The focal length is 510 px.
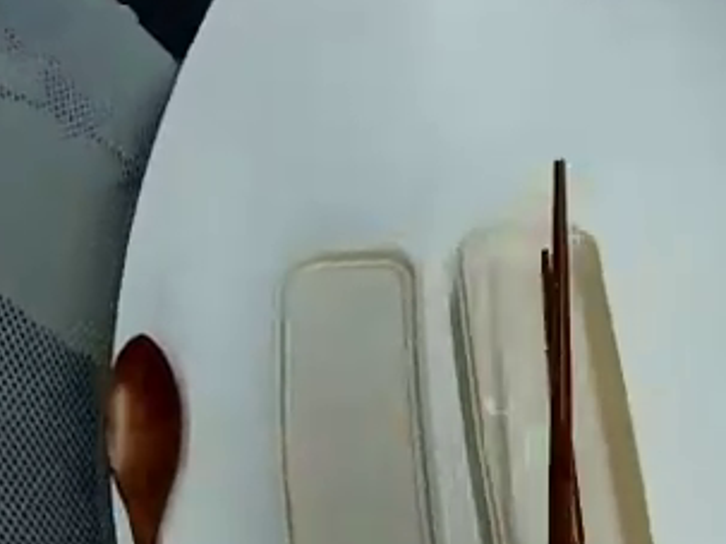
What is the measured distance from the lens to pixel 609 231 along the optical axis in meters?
0.200

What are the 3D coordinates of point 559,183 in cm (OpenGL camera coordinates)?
(8.3, 4.1, -20.8)

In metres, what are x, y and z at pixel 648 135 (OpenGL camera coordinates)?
(0.136, 0.076, -0.223)

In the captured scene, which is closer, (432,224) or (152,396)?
(152,396)

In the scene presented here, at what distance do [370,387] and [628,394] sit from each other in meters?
0.099

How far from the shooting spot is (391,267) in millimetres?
203

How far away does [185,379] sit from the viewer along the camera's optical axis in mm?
196

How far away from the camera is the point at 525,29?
0.266 meters

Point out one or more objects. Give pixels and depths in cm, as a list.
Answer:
- lid (355,473): 16.9 cm
- brown wooden spoon (147,509): 16.8 cm

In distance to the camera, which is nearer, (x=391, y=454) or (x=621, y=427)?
(x=621, y=427)

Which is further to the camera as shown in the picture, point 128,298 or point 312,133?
point 312,133

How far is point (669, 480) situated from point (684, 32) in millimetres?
286

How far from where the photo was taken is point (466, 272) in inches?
7.77

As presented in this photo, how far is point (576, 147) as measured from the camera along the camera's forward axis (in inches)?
8.73

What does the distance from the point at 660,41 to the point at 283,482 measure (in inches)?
12.43

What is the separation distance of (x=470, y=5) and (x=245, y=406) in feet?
0.831

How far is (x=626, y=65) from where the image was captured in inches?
9.76

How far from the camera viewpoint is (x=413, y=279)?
19.9 cm
